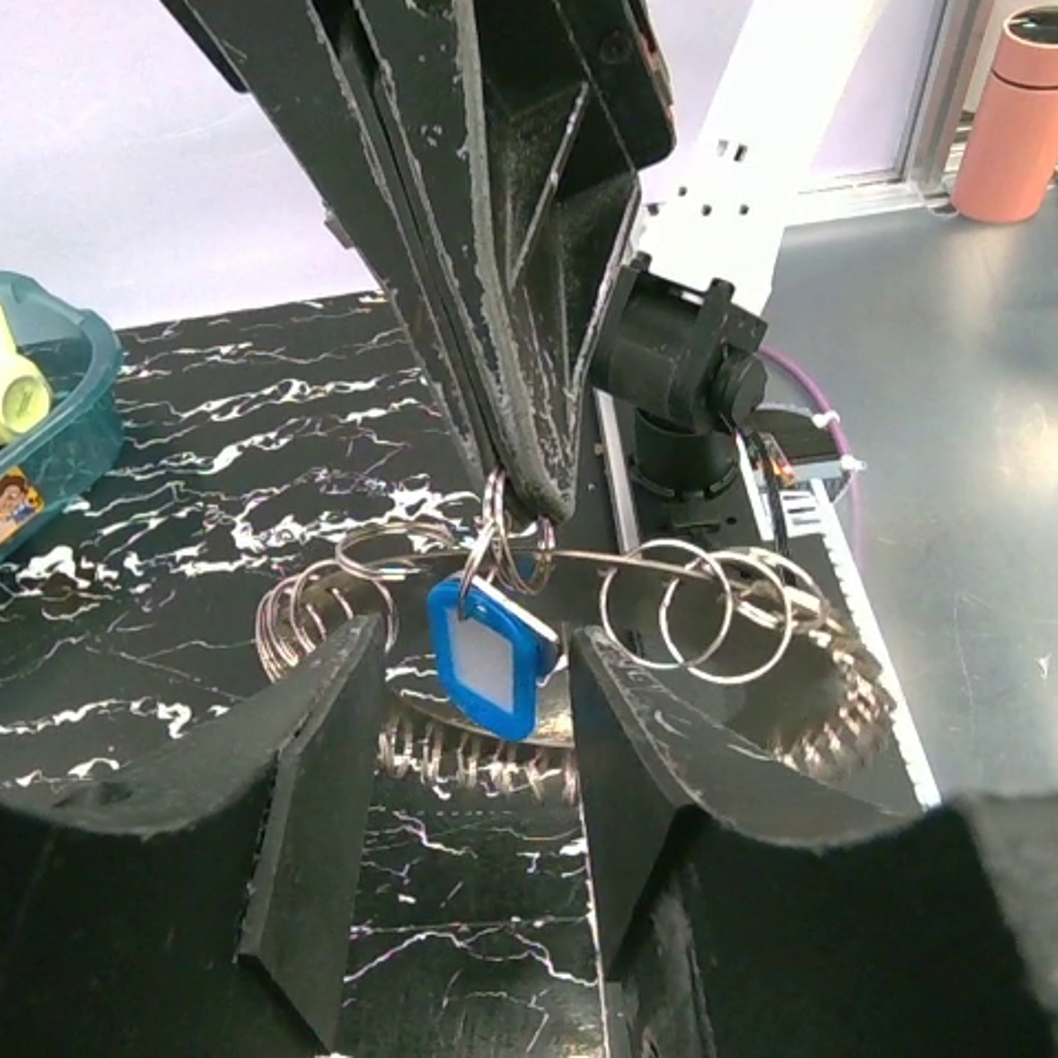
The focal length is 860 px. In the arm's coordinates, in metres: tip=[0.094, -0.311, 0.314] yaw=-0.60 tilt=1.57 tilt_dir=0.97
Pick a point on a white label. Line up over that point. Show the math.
White label: pixel (488, 668)
Spot straight below the gripper: (474, 648)
Offset right in the picture ≈ 0.002 m
Offset up in the picture ≈ -0.003 m
Picture right, in the arm's axes = (cos(yaw), sin(yaw)) = (cos(-0.60), sin(-0.60)) = (0.825, -0.565)
Picture up, in the arm's axes = (-sin(yaw), cos(yaw)) = (0.565, 0.825)
Move = offset right · picture right + offset up · picture up = 0.002 · (0.825, -0.565) + (-0.003) · (0.565, 0.825) = (0.000, -0.004) m
New position = tip + move = (0.094, -0.311) + (0.000, -0.004) = (0.094, -0.315) m
Distance to move = √(0.000² + (-0.004)²) = 0.004 m
Lined up to begin with (within 0.02 m)? 0.004 < 0.02, so yes
